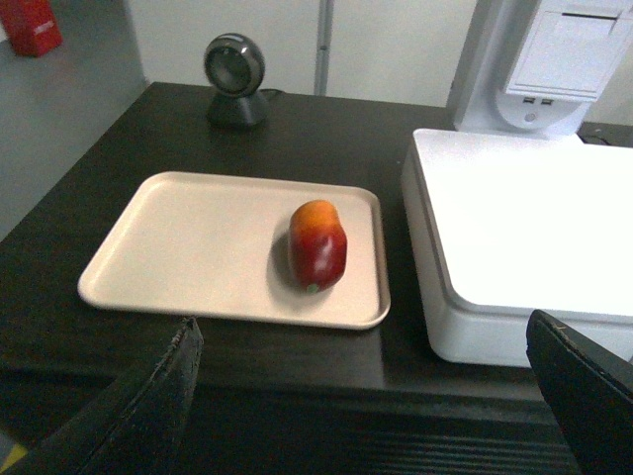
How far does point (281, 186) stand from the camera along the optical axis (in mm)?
520

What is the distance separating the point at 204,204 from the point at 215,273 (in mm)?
120

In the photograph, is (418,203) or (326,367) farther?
(418,203)

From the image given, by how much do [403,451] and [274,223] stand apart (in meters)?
0.280

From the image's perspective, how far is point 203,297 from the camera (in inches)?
15.18

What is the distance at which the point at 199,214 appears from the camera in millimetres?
476

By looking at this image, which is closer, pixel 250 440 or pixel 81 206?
pixel 250 440

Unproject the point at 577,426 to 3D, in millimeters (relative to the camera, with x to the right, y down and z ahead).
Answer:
(53, 38, 83)

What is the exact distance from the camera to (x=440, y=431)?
36.3cm

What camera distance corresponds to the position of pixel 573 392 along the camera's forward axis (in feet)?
0.272

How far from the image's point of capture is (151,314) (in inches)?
14.65

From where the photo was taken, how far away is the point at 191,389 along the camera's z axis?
0.314ft

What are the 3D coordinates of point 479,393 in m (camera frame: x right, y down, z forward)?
(0.130, 0.126, 0.336)

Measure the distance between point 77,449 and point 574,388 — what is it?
9.4 centimetres

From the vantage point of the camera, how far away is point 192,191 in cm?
50.7

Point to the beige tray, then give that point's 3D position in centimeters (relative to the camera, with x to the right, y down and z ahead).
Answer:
(178,247), at (-16.2, 0.2, 43.2)

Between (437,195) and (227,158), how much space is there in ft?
1.048

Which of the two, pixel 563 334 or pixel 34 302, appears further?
pixel 34 302
